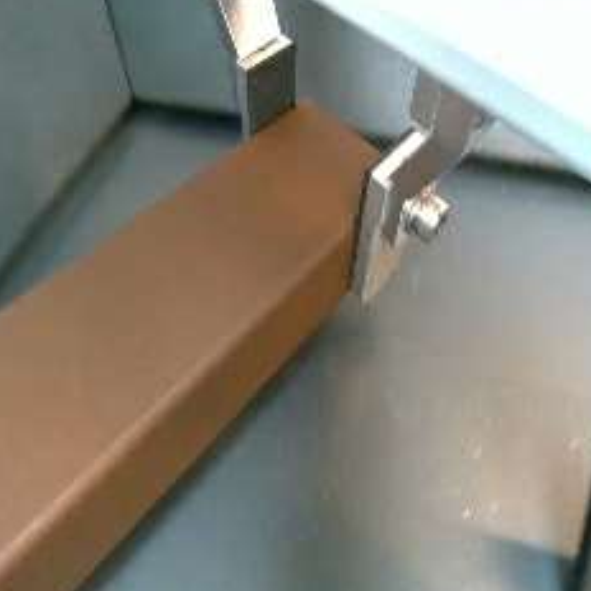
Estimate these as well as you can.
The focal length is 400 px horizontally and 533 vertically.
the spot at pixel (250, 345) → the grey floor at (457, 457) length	7.1 cm.
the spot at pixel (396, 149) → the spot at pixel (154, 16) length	17.3 cm.
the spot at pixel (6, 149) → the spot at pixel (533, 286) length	22.7 cm.
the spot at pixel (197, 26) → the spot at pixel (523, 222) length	18.4 cm.
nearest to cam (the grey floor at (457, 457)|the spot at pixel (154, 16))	The grey floor at (457, 457).
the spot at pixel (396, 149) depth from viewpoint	11.7 cm.
